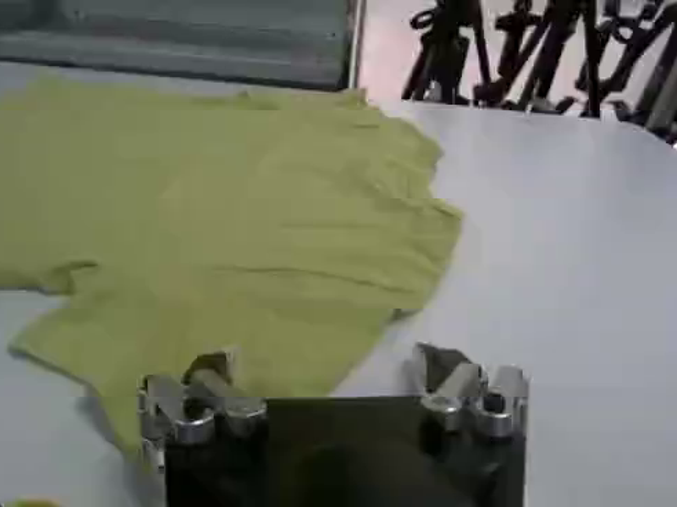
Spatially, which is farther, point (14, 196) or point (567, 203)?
point (567, 203)

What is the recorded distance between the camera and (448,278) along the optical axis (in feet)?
0.971

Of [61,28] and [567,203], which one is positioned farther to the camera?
[61,28]

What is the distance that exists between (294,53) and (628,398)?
1.112 meters

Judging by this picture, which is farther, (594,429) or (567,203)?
(567,203)

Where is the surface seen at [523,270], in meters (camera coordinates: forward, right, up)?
(0.311, 0.124, -0.012)

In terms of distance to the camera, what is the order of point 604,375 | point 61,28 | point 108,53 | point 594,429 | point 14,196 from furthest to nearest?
1. point 61,28
2. point 108,53
3. point 14,196
4. point 604,375
5. point 594,429

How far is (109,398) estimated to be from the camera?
0.194m

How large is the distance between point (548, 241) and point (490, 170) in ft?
0.430

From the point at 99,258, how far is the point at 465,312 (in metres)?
0.227

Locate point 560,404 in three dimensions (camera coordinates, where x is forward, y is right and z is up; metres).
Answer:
(0.219, 0.105, -0.072)

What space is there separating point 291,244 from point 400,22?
1206mm

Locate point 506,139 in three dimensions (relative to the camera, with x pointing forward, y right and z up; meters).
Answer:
(0.535, 0.193, 0.130)

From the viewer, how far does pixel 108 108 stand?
51.9 cm

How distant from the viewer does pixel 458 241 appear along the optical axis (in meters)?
0.335

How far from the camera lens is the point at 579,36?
1339 millimetres

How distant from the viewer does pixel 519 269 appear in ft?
1.024

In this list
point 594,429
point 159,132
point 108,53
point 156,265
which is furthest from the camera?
point 108,53

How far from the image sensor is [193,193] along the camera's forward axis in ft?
1.192

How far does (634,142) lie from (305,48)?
86.9cm

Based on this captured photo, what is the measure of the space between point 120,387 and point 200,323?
53 millimetres

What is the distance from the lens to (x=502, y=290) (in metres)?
0.291

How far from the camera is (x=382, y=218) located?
0.353 metres
